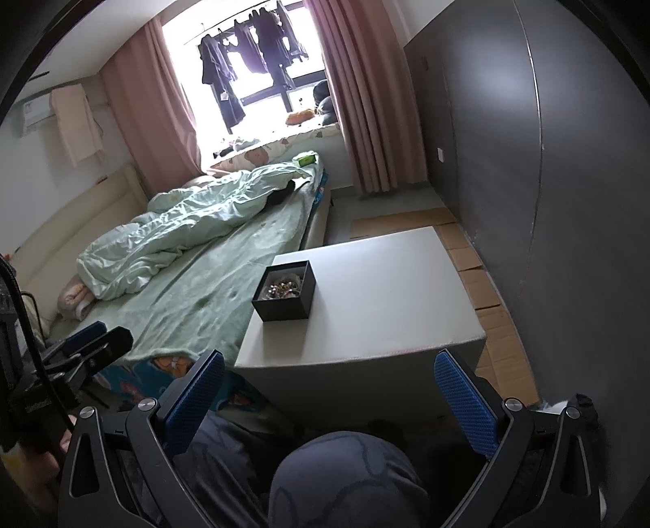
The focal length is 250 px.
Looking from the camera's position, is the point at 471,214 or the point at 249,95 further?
the point at 249,95

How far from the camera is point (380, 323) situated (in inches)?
16.43

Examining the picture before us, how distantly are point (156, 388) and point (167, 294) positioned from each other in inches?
12.33

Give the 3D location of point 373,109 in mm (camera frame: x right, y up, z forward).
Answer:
(314, 1184, 1424)

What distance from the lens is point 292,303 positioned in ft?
1.47

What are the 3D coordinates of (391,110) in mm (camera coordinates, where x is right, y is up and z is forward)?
(441, 1191, 1427)

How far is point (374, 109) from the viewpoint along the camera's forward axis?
1422 millimetres

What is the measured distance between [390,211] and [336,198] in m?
0.56

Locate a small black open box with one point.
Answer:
(284, 291)

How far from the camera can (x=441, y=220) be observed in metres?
1.40

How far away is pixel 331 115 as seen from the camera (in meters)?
1.63

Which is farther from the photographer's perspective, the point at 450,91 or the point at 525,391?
the point at 450,91

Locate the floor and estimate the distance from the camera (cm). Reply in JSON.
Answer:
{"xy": [484, 284], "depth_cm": 93.3}

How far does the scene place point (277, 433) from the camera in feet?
1.76

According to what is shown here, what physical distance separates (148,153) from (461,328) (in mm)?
2645

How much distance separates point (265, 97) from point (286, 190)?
2.06 metres

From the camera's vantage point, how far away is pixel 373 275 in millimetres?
518

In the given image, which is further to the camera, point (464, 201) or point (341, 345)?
point (464, 201)

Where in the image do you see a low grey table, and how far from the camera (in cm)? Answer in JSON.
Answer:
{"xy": [378, 301], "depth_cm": 45.9}

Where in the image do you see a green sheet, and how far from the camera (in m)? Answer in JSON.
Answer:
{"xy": [211, 284], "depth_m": 0.666}

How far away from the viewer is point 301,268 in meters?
0.53
